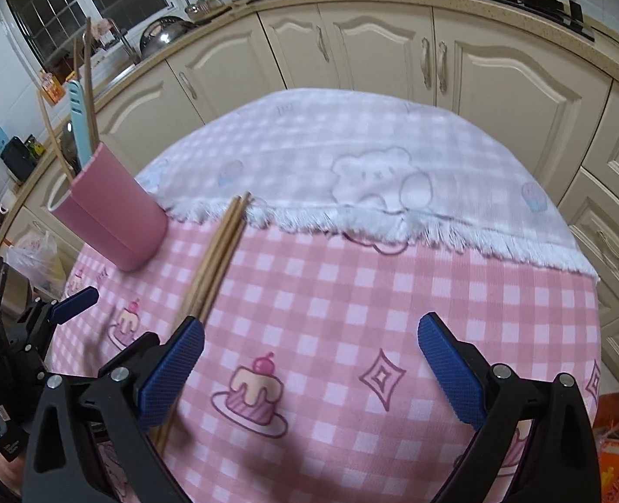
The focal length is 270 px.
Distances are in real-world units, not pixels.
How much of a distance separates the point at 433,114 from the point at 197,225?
0.253 meters

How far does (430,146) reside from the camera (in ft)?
0.656

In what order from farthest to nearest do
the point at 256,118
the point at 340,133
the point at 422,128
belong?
the point at 256,118 → the point at 340,133 → the point at 422,128

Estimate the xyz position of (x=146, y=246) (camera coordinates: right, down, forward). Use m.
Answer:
(-0.156, -0.003, 0.224)

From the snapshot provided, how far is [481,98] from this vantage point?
0.442 meters

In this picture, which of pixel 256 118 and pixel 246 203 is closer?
pixel 246 203

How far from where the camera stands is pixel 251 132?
0.282 m

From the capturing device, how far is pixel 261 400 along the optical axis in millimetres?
145

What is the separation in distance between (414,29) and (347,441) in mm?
732

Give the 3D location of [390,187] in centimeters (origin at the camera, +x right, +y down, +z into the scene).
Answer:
(6.0, -4.7, 18.9)

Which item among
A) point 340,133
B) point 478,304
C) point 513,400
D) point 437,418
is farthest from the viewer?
point 340,133

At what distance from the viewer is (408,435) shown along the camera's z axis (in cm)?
11.3

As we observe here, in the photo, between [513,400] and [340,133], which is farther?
[340,133]

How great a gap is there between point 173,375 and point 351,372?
0.318ft

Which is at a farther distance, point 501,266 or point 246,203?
point 246,203

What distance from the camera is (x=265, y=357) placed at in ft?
0.519

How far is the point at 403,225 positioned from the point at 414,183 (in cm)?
3.9

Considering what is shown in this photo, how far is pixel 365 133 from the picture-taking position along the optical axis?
0.749 feet

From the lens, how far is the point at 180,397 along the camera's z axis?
0.513 ft

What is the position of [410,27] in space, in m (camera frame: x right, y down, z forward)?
(0.240, -0.528, 0.436)

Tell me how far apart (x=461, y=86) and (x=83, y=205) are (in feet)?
2.331

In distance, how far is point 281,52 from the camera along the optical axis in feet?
3.024

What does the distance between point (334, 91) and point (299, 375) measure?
29.8 cm
